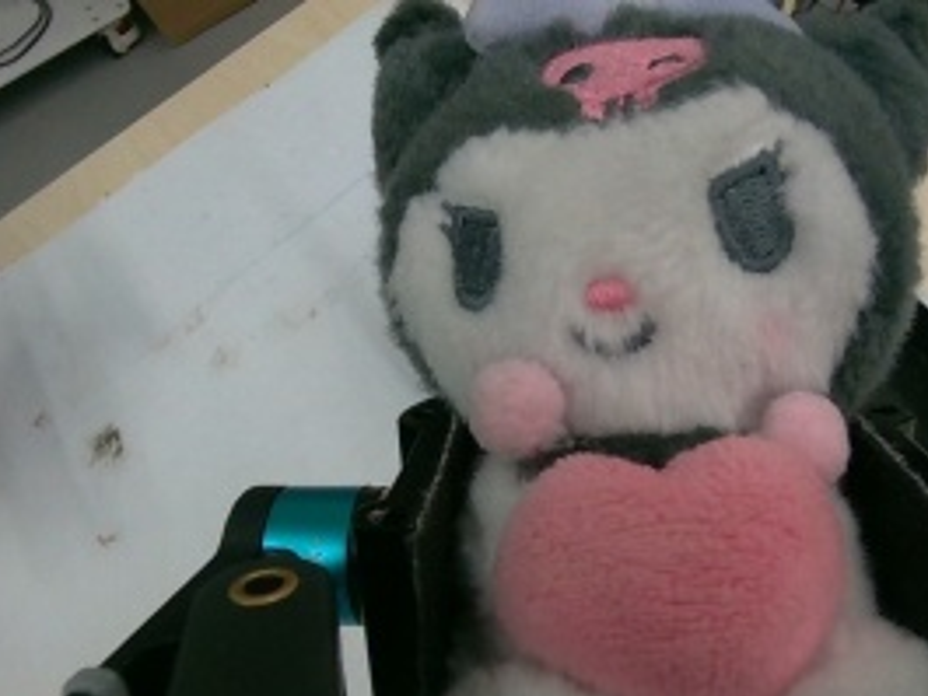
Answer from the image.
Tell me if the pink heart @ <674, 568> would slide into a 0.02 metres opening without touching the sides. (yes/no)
no
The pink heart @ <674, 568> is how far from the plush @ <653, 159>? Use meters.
around 0.04 metres
